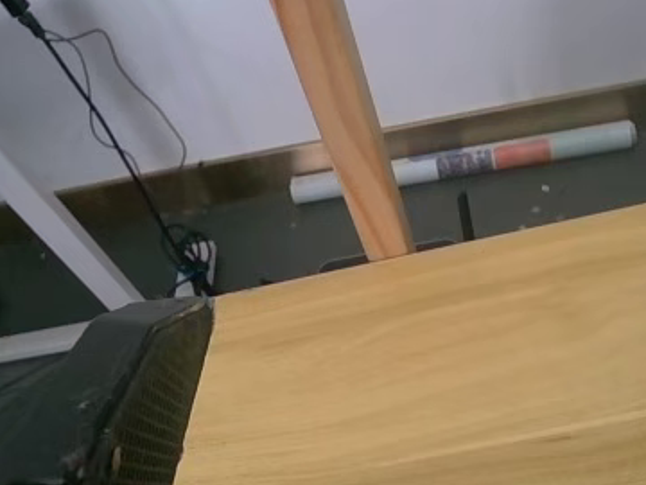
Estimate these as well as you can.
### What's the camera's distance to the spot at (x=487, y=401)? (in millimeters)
About 278 mm.

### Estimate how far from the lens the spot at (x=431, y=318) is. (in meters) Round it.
About 0.31 m.

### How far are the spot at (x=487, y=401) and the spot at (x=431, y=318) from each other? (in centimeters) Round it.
About 5 cm.

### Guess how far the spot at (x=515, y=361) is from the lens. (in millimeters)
About 283 mm.

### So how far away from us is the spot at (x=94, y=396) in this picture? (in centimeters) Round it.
About 7 cm.

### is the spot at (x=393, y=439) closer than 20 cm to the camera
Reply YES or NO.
NO.

